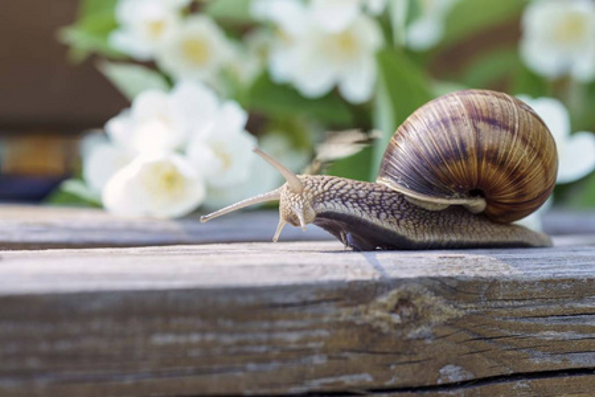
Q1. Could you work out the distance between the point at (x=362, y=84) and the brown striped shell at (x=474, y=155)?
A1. about 0.10m

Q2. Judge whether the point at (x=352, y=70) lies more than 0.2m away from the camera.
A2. yes

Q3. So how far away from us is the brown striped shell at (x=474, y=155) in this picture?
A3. about 0.22m

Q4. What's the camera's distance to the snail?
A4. about 0.22m

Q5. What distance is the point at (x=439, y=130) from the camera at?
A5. about 0.22m

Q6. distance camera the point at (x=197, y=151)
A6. about 0.27m

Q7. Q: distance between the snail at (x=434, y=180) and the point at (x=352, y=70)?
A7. about 0.10m

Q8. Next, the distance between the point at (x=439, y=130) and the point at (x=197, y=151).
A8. about 0.08m

